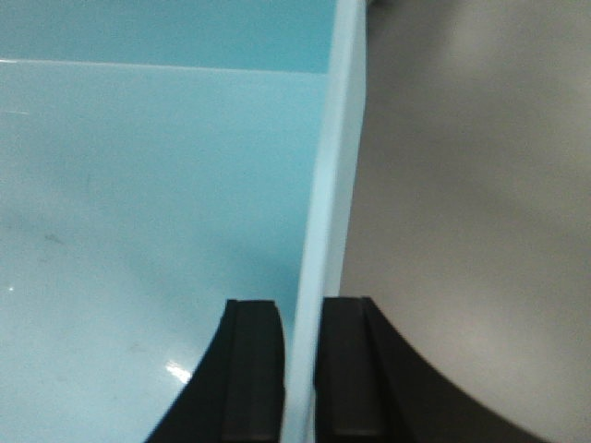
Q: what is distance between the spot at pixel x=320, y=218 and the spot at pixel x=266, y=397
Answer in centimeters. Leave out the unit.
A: 5
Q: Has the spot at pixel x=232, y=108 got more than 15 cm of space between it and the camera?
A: yep
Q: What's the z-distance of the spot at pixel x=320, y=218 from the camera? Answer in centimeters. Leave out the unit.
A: 12
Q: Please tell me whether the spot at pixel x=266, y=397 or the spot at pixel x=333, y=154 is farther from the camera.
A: spot at pixel x=333, y=154
